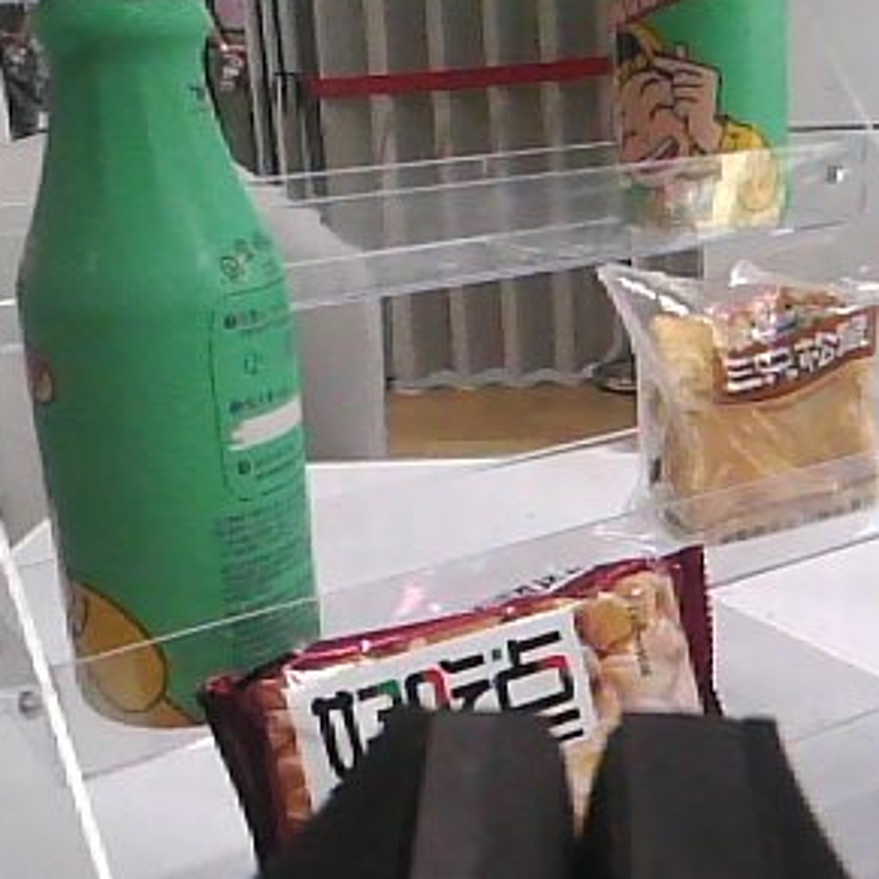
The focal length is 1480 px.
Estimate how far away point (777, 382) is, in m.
0.465
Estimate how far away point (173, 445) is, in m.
0.361
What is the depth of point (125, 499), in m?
0.363
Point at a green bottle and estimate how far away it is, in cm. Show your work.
Pixel: (155, 321)
Endpoints: (23, 317), (283, 280)
Size in pixels = √((283 − 23)² + (317 − 280)²) = 263 px
Physical size ≈ 6.2 cm
Depth = focal length × physical size ÷ size in pixels = 1480 × 6.2 ÷ 263 = 34.9 cm
